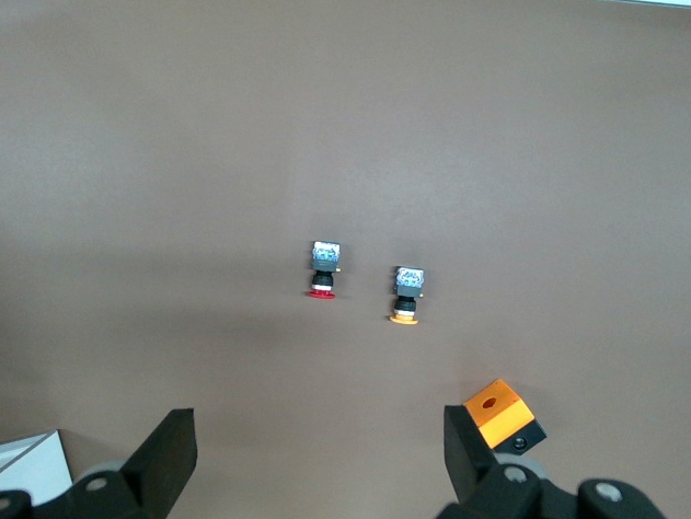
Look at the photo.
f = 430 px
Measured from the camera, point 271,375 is 61.1cm away.
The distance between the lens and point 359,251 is 59.7cm.
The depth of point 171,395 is 61.2cm.
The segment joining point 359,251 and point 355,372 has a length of 17.6cm.
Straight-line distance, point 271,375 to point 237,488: 18.3cm.
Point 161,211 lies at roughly 58.9cm from the camera.
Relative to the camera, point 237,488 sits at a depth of 62.6cm.
